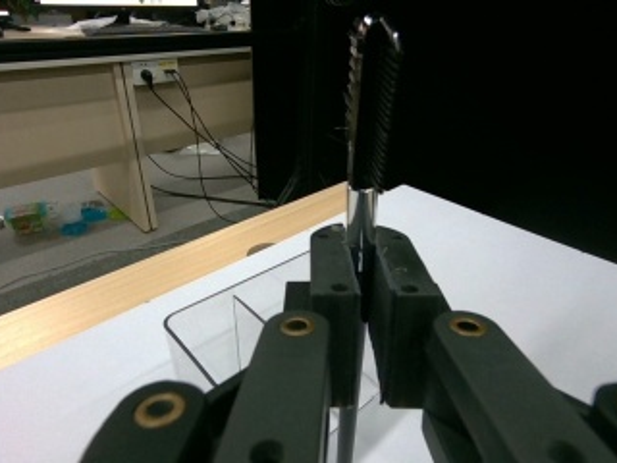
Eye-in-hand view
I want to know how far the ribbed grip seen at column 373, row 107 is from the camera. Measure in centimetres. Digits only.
8.3

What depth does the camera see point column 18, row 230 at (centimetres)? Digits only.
171.0

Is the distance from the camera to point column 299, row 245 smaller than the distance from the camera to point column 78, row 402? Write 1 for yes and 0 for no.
0

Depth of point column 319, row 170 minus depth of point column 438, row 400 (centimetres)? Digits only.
146.4

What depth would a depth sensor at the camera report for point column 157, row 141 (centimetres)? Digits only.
157.1

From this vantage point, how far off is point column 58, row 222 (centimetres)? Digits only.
176.3

